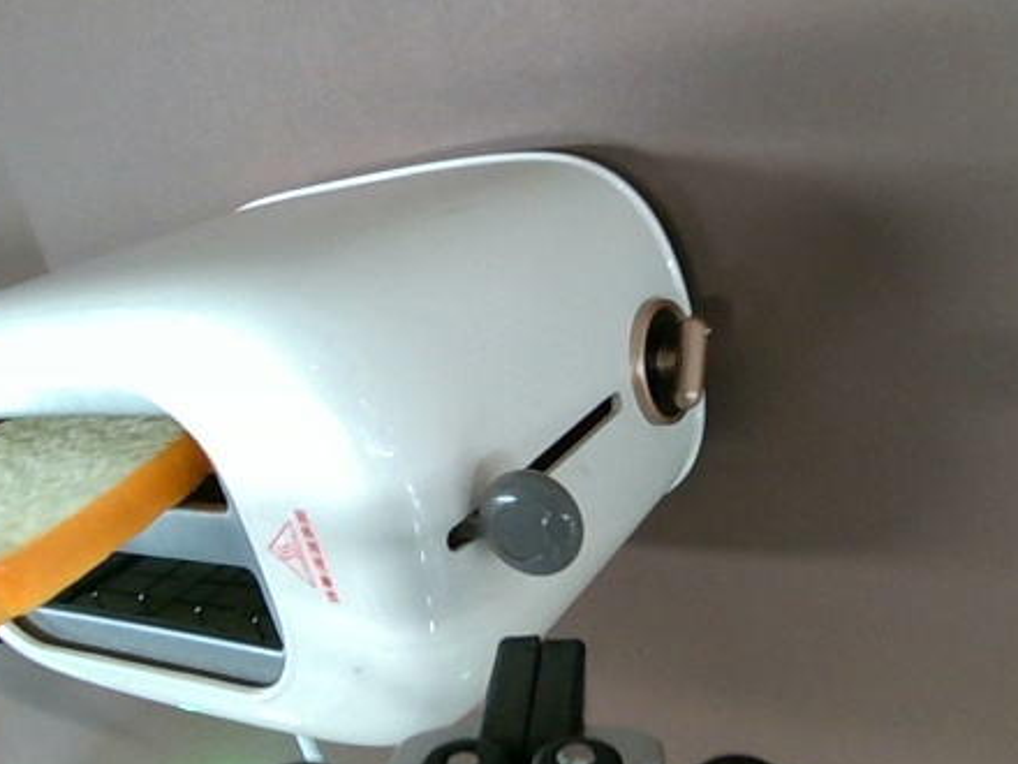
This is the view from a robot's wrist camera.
width (the toaster button located at (530, 522)) ... 24 mm
farther item, the tan round dial located at (669, 364) vs the toaster button located at (530, 522) ... The tan round dial
